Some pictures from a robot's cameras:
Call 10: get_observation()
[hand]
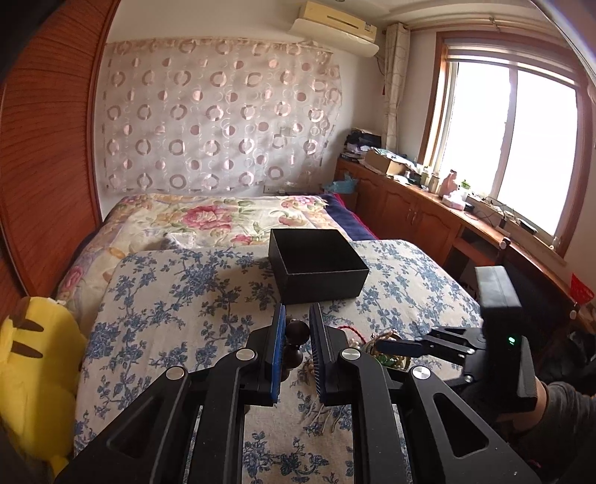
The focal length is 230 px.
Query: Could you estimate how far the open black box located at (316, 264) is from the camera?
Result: 408 mm
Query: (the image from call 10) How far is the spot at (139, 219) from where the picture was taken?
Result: 952 mm
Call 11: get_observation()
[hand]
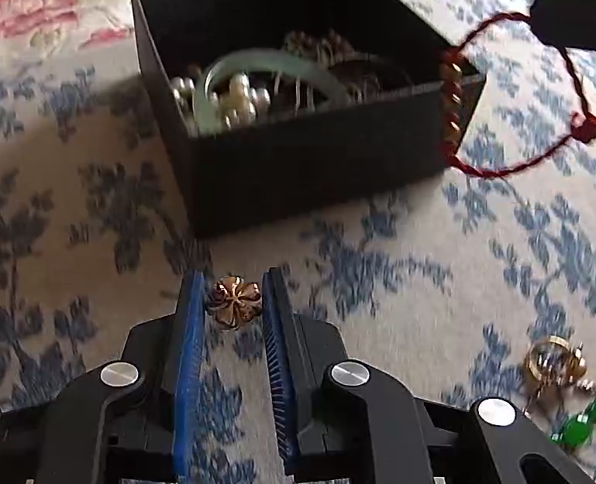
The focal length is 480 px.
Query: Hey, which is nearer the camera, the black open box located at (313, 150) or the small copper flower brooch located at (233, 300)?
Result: The small copper flower brooch
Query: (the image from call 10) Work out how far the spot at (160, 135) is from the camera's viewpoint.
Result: 1528 mm
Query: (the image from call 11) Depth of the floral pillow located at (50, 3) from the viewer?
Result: 829 mm
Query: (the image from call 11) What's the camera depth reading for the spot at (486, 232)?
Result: 206 mm
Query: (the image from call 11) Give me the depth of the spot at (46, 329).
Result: 155 mm
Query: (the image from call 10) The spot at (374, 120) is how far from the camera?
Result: 2112 mm
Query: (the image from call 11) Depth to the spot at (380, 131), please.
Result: 175 mm
